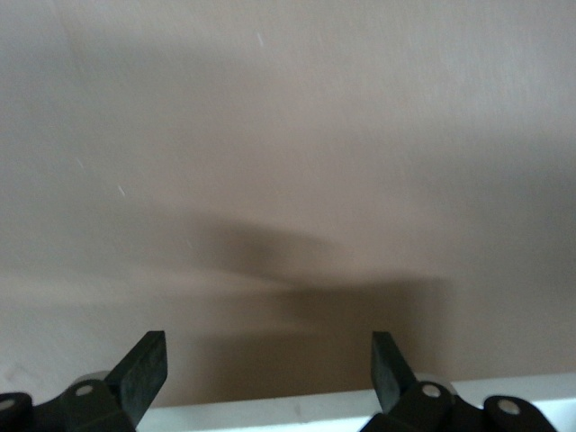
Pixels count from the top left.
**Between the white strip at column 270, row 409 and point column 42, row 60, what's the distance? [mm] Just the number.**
198

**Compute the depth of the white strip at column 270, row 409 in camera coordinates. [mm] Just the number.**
161

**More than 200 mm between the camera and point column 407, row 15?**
no

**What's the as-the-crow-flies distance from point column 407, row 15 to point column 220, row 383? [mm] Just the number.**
252

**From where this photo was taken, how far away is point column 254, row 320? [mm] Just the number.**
226

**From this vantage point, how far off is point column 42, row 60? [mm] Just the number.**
167

